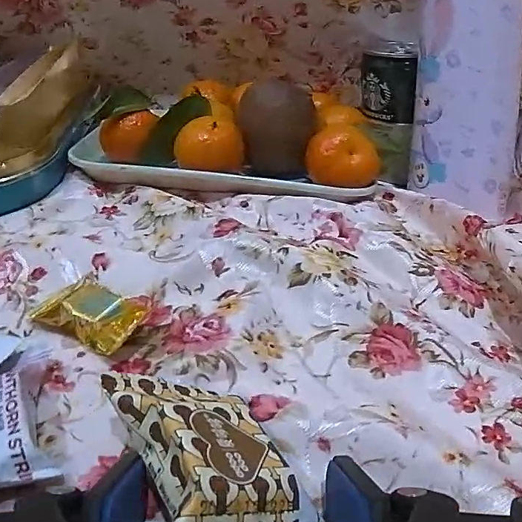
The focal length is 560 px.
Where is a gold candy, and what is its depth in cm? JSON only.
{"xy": [92, 316], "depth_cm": 20.7}
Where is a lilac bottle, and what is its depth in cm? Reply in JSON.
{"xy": [470, 68], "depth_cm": 26.3}
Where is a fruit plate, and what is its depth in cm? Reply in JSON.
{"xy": [229, 179], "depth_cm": 30.1}
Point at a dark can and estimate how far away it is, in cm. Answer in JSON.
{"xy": [388, 87], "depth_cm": 32.4}
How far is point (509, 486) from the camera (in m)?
0.155
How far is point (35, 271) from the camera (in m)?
0.250
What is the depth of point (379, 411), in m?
0.188
